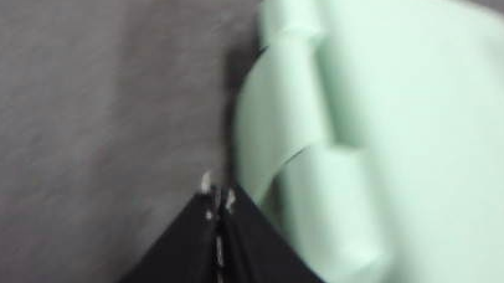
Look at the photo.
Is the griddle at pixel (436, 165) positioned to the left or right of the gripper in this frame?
right
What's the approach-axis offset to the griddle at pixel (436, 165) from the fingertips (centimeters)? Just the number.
9.1
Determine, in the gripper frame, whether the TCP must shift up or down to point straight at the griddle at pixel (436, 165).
down
